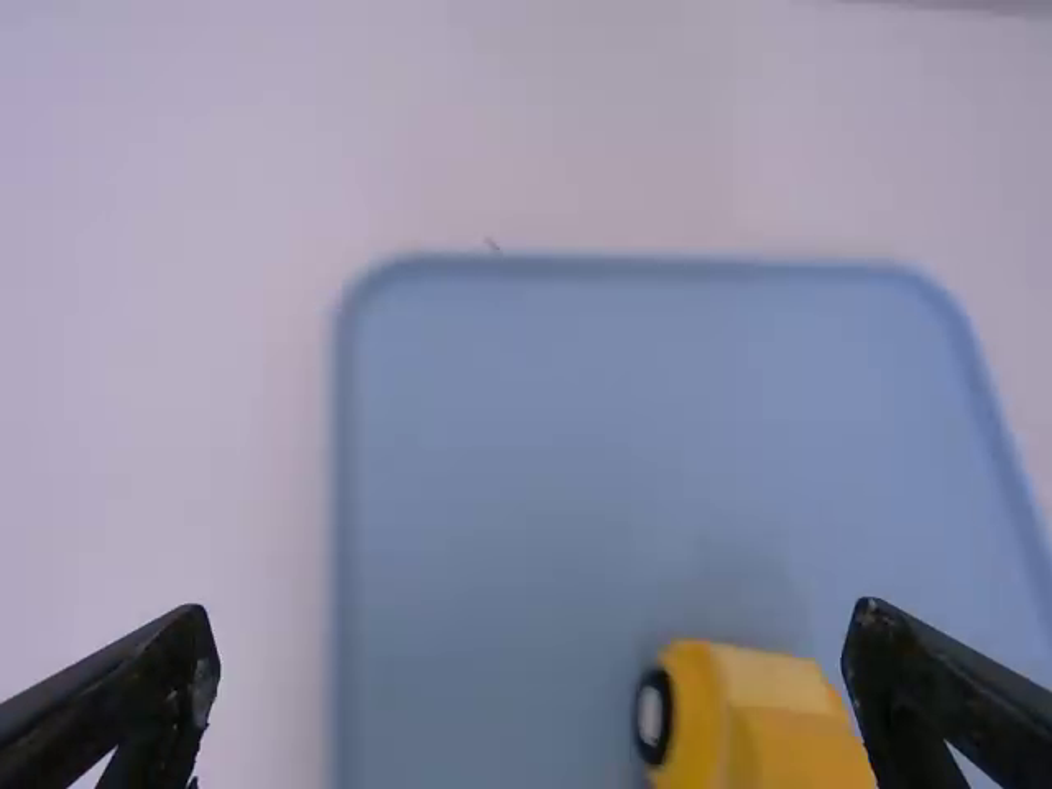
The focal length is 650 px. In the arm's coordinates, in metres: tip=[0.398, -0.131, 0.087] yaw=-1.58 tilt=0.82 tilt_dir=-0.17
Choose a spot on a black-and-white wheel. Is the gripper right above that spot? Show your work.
Black-and-white wheel: pixel (655, 717)
Spot straight below the gripper: (470, 640)
Offset right in the image ~ 0.054 m
Offset up in the image ~ -0.023 m
Image right, in the arm's axes = (cos(yaw), sin(yaw)) = (cos(-1.58), sin(-1.58)) = (-0.009, -1.000)
Image up, in the arm's axes = (-sin(yaw), cos(yaw)) = (1.000, -0.009)
Move = offset right * image right + offset up * image up = 0.054 * (-0.009, -1.000) + (-0.023) * (1.000, -0.009) = (-0.023, -0.054) m
Target = tip + move = (0.398, -0.131) + (-0.023, -0.054) = (0.375, -0.185) m
Length of the move = sqrt((-0.023)**2 + (-0.054)**2) = 0.059 m
Lined up (within 0.02 m)? 0.059 >= 0.02, so no
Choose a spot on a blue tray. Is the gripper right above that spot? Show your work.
Blue tray: pixel (558, 444)
Spot straight below the gripper: (470, 640)
Offset right in the image ~ 0.030 m
Offset up in the image ~ 0.068 m
Image right, in the arm's axes = (cos(yaw), sin(yaw)) = (cos(-1.58), sin(-1.58)) = (-0.009, -1.000)
Image up, in the arm's axes = (-sin(yaw), cos(yaw)) = (1.000, -0.009)
Move = offset right * image right + offset up * image up = 0.030 * (-0.009, -1.000) + 0.068 * (1.000, -0.009) = (0.068, -0.031) m
Target = tip + move = (0.398, -0.131) + (0.068, -0.031) = (0.466, -0.162) m
Length of the move = sqrt(0.068**2 + (-0.031)**2) = 0.075 m
Lined up (within 0.02 m)? 0.075 >= 0.02, so no
